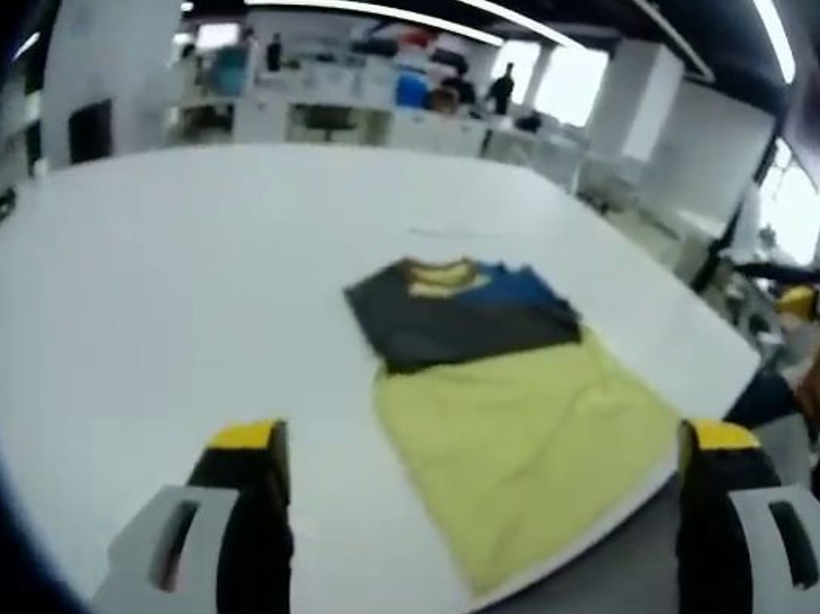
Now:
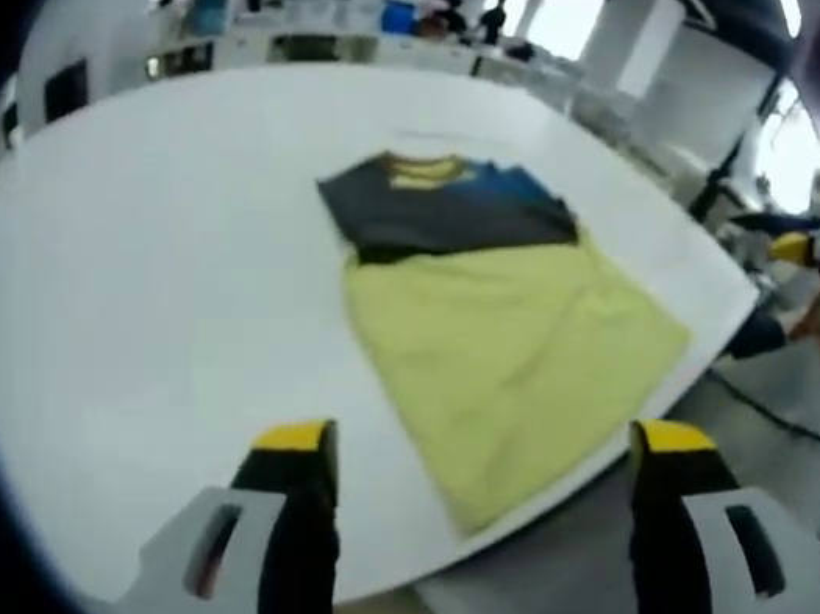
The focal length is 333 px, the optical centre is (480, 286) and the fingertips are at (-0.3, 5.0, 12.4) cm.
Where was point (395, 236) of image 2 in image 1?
[418, 348]
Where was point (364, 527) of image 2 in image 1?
[389, 584]
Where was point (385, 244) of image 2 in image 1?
[409, 356]
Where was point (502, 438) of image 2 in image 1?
[512, 519]
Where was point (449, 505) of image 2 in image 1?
[465, 570]
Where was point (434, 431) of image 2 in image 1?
[454, 516]
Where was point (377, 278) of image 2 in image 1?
[403, 388]
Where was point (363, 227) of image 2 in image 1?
[389, 338]
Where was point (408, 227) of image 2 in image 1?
[428, 337]
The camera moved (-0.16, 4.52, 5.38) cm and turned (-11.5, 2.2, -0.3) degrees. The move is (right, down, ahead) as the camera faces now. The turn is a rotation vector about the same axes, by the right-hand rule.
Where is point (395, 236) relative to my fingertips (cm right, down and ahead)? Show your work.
Match in image 1: (418, 348)
Lens distortion: too large to triangulate
Depth by eye: about 32.9 cm
Right of the camera: about -8.6 cm
Down from the camera: about -5.0 cm
From the fingertips = (right, down, depth) - fingertips = (-8.6, -5.0, 32.9) - (-0.3, 5.0, 12.4) = (-8.3, -10.0, 20.5) cm
Between the fingers? no
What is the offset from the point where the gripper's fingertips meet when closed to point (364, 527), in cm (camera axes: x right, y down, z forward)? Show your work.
Match in image 1: (389, 584)
Lens distortion: too large to triangulate
Depth by eye: about 15.4 cm
Right of the camera: about -7.1 cm
Down from the camera: about 14.7 cm
From the fingertips = (right, down, depth) - fingertips = (-7.1, 14.7, 15.4) - (-0.3, 5.0, 12.4) = (-6.8, 9.7, 3.0) cm
Between the fingers? no
